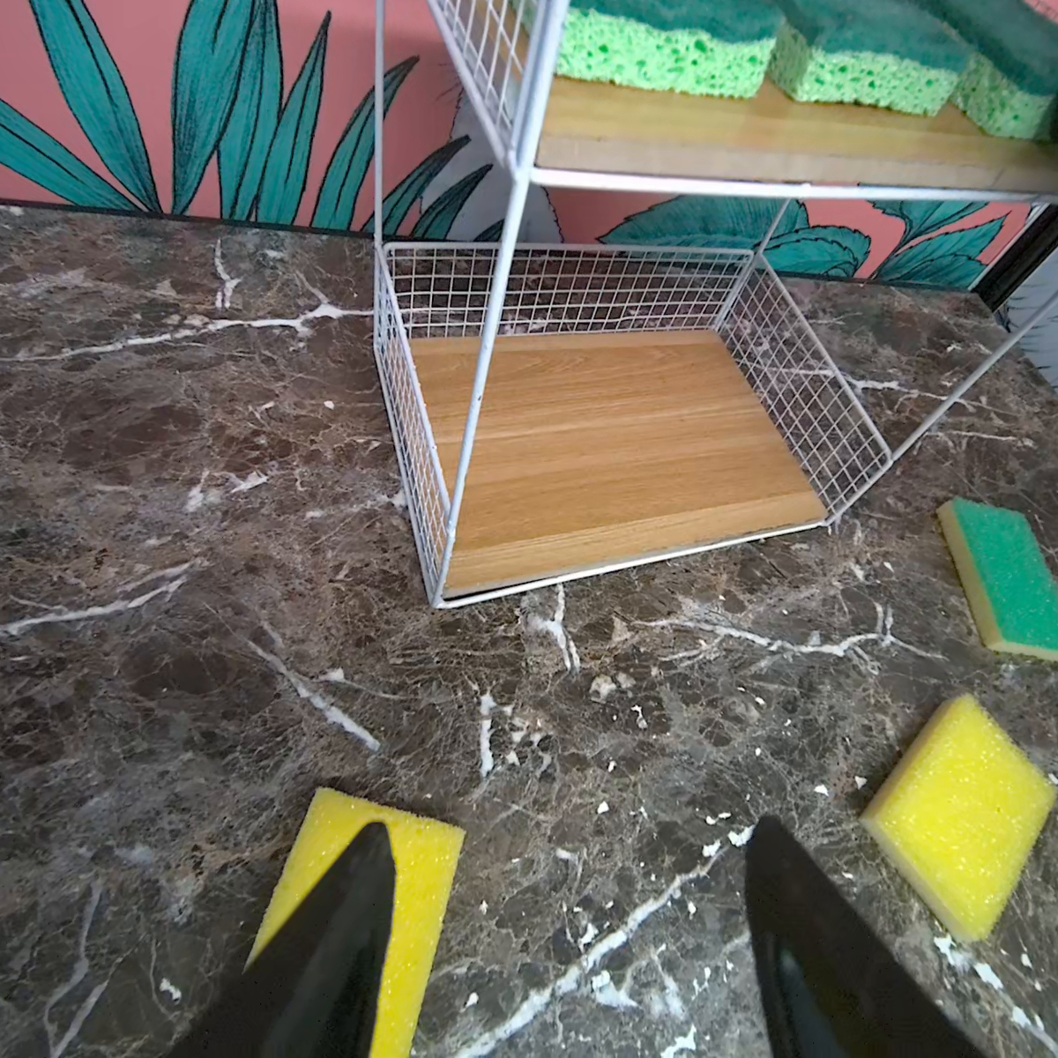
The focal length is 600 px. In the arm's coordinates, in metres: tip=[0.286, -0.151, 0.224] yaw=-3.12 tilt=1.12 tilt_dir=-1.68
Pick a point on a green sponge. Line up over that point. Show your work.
Green sponge: pixel (874, 53)
Spot straight below the gripper: (434, 935)
Error right in the image: about 0.094 m
Error up in the image: about 0.214 m
Image right, in the arm's axes = (cos(yaw), sin(yaw)) = (cos(-3.12), sin(-3.12)) = (-1.000, -0.022)
Image up, in the arm's axes = (-sin(yaw), cos(yaw)) = (0.022, -1.000)
Move = error right * image right + error up * image up = 0.094 * (-1.000, -0.022) + 0.214 * (0.022, -1.000) = (-0.089, -0.216) m
Goal = tip + move = (0.286, -0.151) + (-0.089, -0.216) = (0.197, -0.367) m
Length of the move = sqrt((-0.089)^2 + (-0.216)^2) = 0.234 m
Lined up to begin with (within 0.02 m)? 0.234 >= 0.02, so no
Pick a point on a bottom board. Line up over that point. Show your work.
Bottom board: pixel (632, 457)
Spot straight below the gripper: (434, 935)
Error right in the image: about 0.107 m
Error up in the image: about 0.264 m
Image right, in the arm's axes = (cos(yaw), sin(yaw)) = (cos(-3.12), sin(-3.12)) = (-1.000, -0.022)
Image up, in the arm's axes = (-sin(yaw), cos(yaw)) = (0.022, -1.000)
Move = error right * image right + error up * image up = 0.107 * (-1.000, -0.022) + 0.264 * (0.022, -1.000) = (-0.101, -0.266) m
Goal = tip + move = (0.286, -0.151) + (-0.101, -0.266) = (0.185, -0.417) m
Length of the move = sqrt((-0.101)^2 + (-0.266)^2) = 0.285 m
Lined up to begin with (within 0.02 m)? 0.285 >= 0.02, so no
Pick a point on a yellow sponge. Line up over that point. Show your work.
Yellow sponge: pixel (962, 806)
Spot straight below the gripper: (434, 935)
Error right in the image: about 0.289 m
Error up in the image: about 0.057 m
Image right, in the arm's axes = (cos(yaw), sin(yaw)) = (cos(-3.12), sin(-3.12)) = (-1.000, -0.022)
Image up, in the arm's axes = (-sin(yaw), cos(yaw)) = (0.022, -1.000)
Move = error right * image right + error up * image up = 0.289 * (-1.000, -0.022) + 0.057 * (0.022, -1.000) = (-0.288, -0.063) m
Goal = tip + move = (0.286, -0.151) + (-0.288, -0.063) = (-0.002, -0.214) m
Length of the move = sqrt((-0.288)^2 + (-0.063)^2) = 0.295 m
Lined up to begin with (within 0.02 m)? 0.295 >= 0.02, so no
